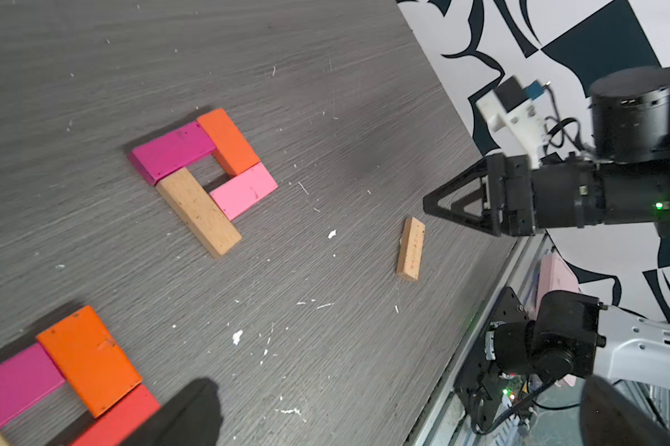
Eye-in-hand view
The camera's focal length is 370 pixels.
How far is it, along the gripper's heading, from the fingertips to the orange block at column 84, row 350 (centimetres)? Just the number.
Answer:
10.8
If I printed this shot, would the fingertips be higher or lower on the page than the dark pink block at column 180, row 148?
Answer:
lower
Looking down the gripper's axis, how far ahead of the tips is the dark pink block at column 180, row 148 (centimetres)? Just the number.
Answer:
24.2
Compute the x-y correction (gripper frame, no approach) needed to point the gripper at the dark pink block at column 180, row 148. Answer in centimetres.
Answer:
left by 18.1, then down by 2.8
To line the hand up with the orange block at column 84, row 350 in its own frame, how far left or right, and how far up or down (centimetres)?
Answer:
left by 19.6, then down by 10.6
